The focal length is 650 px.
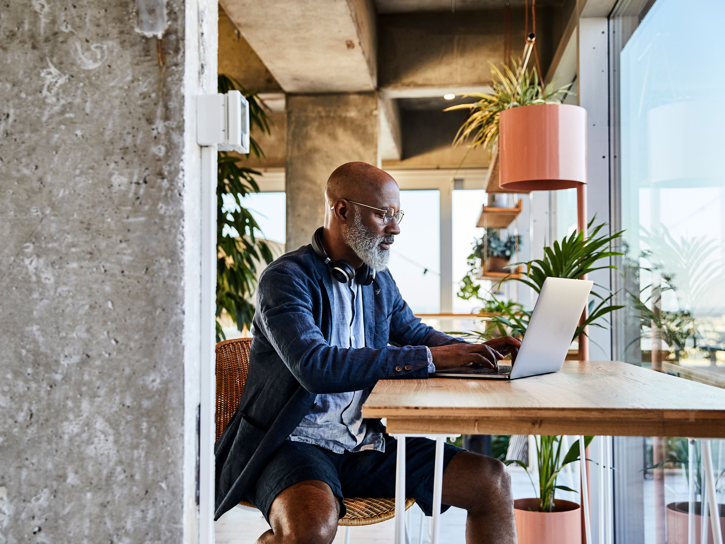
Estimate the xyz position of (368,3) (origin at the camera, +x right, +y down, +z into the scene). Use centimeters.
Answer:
(4, -191, 459)

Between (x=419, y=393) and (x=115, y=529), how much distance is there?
1.95ft

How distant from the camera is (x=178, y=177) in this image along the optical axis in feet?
3.66

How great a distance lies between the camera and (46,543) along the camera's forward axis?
1.11 m

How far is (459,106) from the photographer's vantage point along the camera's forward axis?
3213mm

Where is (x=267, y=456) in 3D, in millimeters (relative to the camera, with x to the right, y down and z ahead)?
(-223, 434, 1521)

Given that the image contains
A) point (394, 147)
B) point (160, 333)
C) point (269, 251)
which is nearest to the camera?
point (160, 333)

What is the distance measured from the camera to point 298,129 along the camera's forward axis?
5.15 metres

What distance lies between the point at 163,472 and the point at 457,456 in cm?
76

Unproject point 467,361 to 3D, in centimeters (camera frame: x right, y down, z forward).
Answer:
(24, 20, 146)

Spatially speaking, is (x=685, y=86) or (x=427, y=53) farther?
(x=427, y=53)

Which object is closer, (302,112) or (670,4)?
(670,4)

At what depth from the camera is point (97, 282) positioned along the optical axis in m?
1.12

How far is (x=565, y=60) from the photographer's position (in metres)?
4.10

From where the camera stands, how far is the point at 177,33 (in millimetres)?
1120

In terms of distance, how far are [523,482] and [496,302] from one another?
1.39m

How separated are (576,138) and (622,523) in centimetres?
166

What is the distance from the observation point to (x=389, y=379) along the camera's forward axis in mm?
1490

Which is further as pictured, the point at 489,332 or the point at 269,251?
the point at 269,251

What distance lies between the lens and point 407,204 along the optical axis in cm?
896

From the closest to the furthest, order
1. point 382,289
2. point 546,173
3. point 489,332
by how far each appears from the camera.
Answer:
point 382,289 < point 546,173 < point 489,332

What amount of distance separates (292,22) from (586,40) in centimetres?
167

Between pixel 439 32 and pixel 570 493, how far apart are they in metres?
3.53
